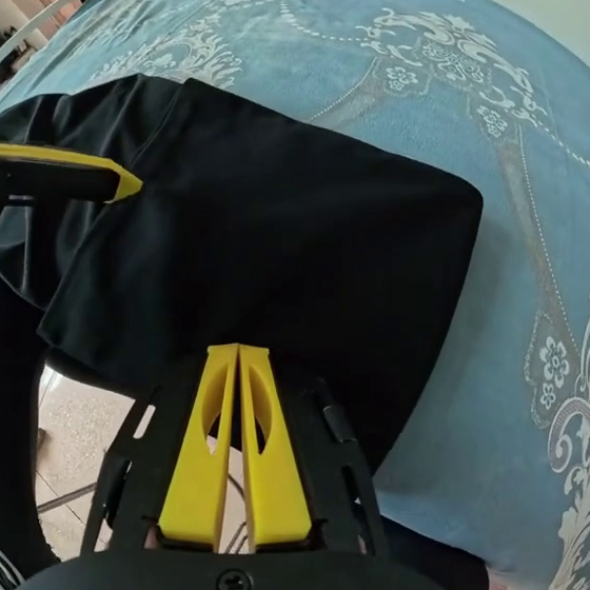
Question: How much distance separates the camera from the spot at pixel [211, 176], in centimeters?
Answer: 28.2 centimeters

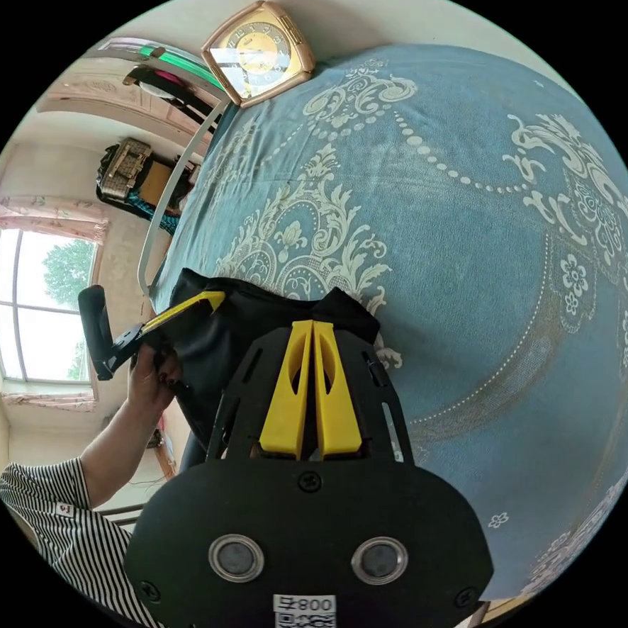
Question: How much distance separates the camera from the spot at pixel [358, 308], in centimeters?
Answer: 21.7 centimeters

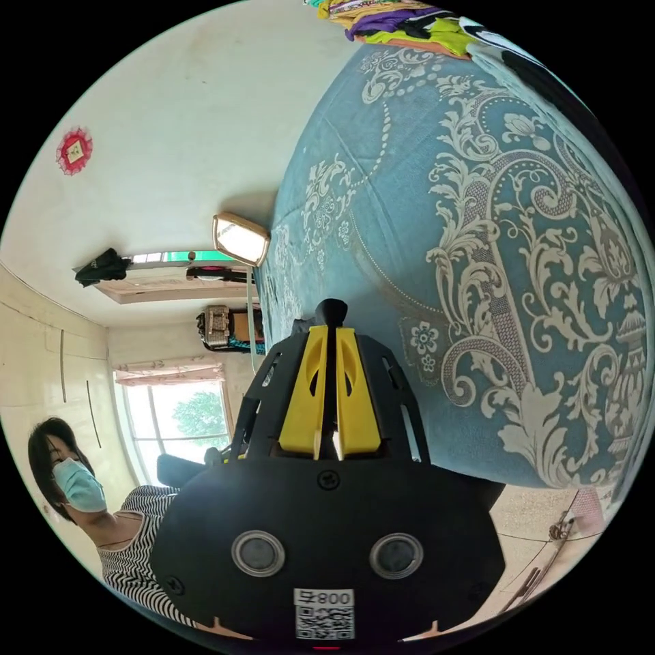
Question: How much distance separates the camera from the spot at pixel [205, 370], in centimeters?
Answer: 316.0 centimeters

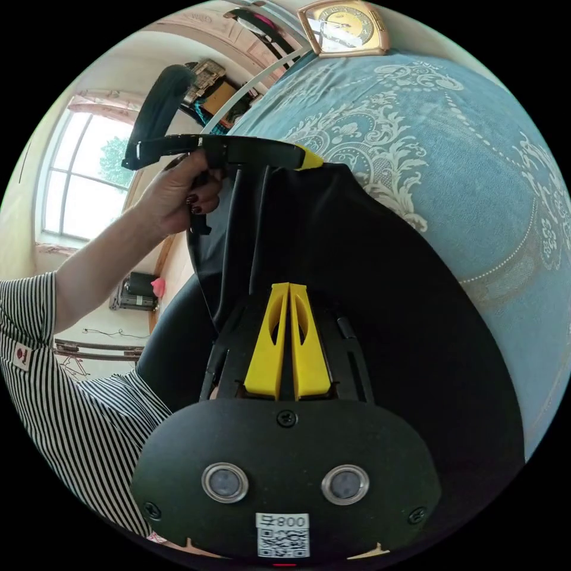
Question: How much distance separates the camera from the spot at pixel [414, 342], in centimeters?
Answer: 14.0 centimeters

